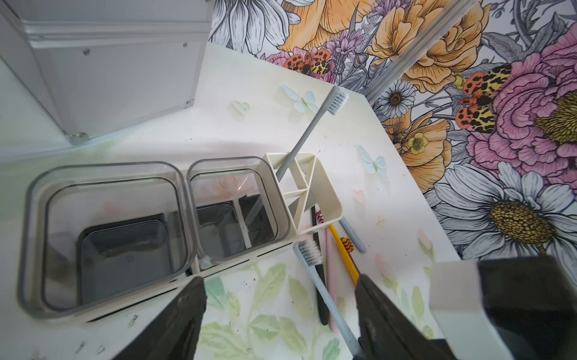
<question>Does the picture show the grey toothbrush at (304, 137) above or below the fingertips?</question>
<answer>Above</answer>
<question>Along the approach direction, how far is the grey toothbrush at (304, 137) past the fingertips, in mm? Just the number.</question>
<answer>130</answer>
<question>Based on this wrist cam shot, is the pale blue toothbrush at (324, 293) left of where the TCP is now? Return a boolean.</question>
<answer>False</answer>
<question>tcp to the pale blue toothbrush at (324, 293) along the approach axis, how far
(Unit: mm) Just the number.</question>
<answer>43</answer>
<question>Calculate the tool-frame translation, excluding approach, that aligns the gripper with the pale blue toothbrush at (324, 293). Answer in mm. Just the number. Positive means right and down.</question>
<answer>34, 66</answer>
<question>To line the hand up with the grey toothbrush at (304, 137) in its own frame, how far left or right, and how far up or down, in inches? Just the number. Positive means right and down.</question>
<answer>0.8, -1.1</answer>
